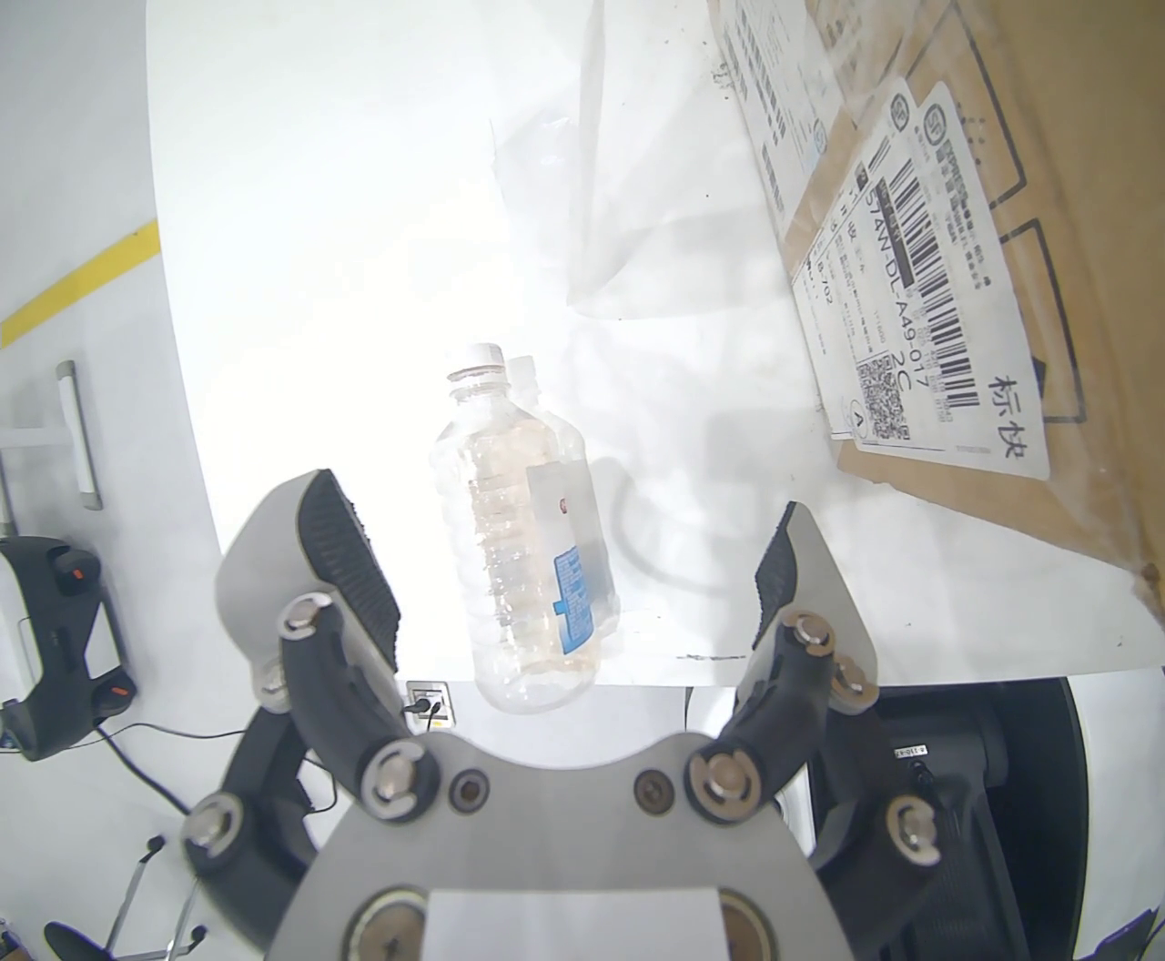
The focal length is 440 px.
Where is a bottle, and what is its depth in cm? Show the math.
Position in the image: (499, 475)
Endpoints: (451, 539), (568, 515)
Size in the image = sqrt((568 - 451)^2 + (539 - 515)^2) = 119 px
Real size ≈ 5.2 cm
Distance from the camera = focal length * real size / size in the image = 440 * 5.2 / 119 = 19.2 cm
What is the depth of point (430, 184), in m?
0.261
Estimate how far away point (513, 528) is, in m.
0.182
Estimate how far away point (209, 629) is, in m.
1.248
